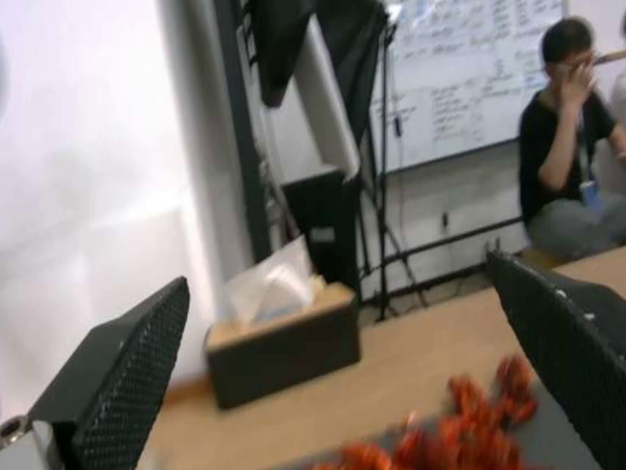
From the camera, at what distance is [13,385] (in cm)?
55.7

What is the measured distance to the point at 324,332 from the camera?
0.527 m

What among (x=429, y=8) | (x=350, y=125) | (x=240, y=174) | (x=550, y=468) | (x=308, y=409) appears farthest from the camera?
(x=429, y=8)

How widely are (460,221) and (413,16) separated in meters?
1.156

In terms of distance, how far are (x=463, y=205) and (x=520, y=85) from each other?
2.294 feet

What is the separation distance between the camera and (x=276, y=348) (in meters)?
0.513

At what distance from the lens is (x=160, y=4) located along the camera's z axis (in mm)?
549

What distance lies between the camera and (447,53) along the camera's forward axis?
2.341 metres

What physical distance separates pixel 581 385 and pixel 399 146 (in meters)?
2.377

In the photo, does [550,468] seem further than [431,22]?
No

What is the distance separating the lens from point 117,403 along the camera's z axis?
0.076 meters

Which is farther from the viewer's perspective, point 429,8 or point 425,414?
point 429,8

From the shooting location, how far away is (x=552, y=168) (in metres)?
1.614

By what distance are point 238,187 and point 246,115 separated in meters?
0.109

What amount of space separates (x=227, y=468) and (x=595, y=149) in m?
1.951

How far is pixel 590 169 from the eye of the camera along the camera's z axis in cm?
168.5

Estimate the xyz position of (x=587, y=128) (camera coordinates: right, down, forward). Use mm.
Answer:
(1269, -369, 1683)

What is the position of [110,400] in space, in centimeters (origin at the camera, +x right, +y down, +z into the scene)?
(-4.2, 2.6, 7.3)

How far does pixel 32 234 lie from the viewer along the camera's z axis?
54.0 cm

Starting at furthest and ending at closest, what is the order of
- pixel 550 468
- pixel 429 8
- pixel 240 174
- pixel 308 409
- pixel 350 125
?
1. pixel 429 8
2. pixel 350 125
3. pixel 240 174
4. pixel 308 409
5. pixel 550 468

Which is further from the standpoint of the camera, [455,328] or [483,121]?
[483,121]

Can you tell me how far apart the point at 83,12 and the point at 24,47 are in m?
0.094

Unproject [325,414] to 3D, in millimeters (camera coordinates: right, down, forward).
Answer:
(16, 179, 474)
